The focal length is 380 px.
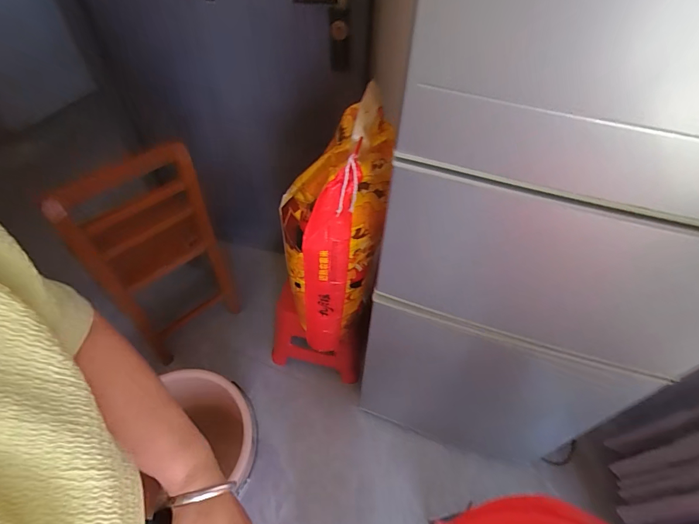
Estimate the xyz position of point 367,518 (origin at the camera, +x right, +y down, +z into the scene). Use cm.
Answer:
(5.0, 69.3, 102.8)

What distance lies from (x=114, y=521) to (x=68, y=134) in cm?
194.2

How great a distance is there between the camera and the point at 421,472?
3.607 ft

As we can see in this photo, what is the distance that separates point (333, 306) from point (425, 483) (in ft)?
2.00

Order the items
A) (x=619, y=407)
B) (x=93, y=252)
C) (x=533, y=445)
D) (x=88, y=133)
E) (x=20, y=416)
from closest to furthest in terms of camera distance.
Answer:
(x=20, y=416), (x=619, y=407), (x=93, y=252), (x=533, y=445), (x=88, y=133)

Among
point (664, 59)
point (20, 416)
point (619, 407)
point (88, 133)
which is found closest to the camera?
point (20, 416)

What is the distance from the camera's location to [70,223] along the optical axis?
0.79 m

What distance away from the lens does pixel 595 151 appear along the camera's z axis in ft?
2.60

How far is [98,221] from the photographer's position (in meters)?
0.82

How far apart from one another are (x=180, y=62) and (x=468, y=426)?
1.45m

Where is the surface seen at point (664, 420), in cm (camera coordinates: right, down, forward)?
(76.6, 38.6, 92.7)

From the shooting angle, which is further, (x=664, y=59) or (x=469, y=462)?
(x=469, y=462)

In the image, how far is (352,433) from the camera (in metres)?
1.18

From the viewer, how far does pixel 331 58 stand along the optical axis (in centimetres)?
103.5

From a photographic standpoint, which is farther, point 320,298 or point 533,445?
point 533,445

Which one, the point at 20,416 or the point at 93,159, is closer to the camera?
the point at 20,416

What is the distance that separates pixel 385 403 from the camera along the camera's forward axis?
3.893 feet

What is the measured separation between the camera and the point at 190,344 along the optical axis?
1.37m

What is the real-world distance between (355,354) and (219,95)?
3.247 feet

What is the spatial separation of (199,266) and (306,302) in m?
0.81

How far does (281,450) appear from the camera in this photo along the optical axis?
3.736 feet

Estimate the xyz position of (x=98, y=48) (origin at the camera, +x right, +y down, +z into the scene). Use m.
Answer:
(-0.846, -0.720, 1.281)

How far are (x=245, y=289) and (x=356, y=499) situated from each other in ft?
2.65
